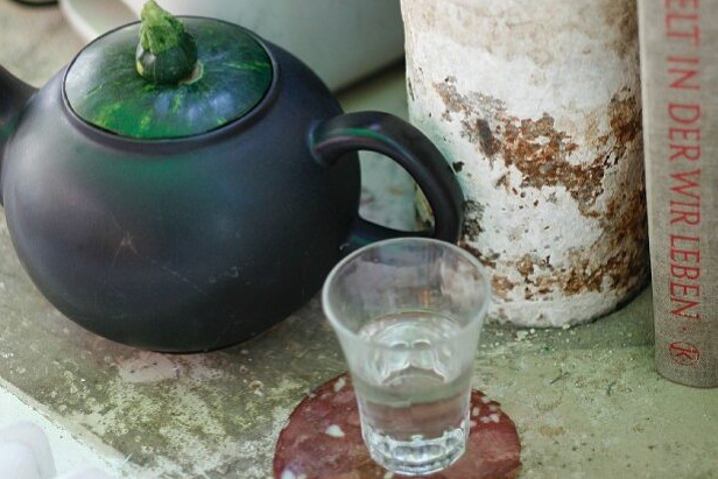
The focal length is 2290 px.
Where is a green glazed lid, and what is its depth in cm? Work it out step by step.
Position in the image: (169, 76)
Endpoints: (64, 89), (272, 65)
Apparent size = sqrt((272 - 64)^2 + (89 - 65)^2) = 209 px
True size ≈ 8.9 cm
Depth = focal length * true size / apparent size = 2290 * 8.9 / 209 = 97.5 cm
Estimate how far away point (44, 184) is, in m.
0.97
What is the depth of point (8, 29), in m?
1.26
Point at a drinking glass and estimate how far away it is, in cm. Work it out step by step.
Position in the image: (410, 345)
Endpoints: (402, 238), (421, 473)
Apparent size = sqrt((421 - 402)^2 + (473 - 238)^2) = 236 px
True size ≈ 9.7 cm
Depth = focal length * true size / apparent size = 2290 * 9.7 / 236 = 94.1 cm
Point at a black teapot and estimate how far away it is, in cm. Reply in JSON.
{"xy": [181, 176], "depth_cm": 95.3}
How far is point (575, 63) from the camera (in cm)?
94.5
